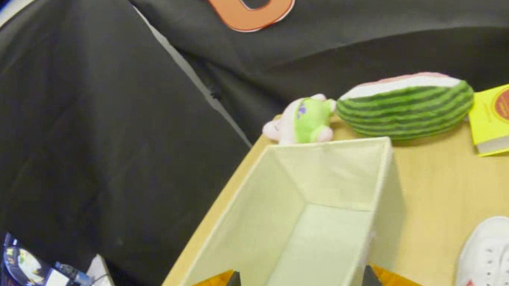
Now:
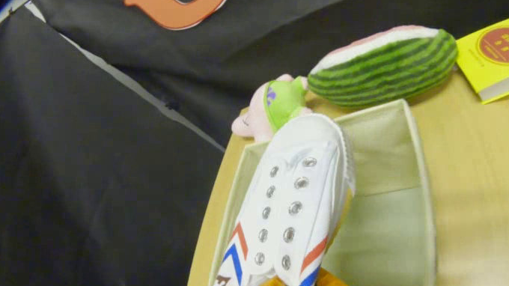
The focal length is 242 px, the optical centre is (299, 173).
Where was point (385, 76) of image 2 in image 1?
[397, 116]
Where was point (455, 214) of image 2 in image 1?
[414, 247]
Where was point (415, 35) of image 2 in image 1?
[434, 83]
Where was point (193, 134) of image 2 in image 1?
[228, 125]
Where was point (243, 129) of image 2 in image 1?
[272, 133]
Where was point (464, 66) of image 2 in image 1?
[473, 118]
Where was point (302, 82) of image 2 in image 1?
[331, 105]
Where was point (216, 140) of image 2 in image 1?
[246, 135]
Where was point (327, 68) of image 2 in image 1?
[352, 98]
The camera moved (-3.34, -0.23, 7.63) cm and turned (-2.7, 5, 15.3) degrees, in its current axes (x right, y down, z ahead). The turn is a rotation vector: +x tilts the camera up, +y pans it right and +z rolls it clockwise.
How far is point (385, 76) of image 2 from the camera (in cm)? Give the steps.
Same point in image 1: (397, 116)
Lens distortion: too large to triangulate
Estimated depth ≈ 33.4 cm
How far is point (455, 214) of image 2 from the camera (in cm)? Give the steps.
Same point in image 1: (414, 247)
Lens distortion: too large to triangulate
Estimated depth ≈ 26.1 cm
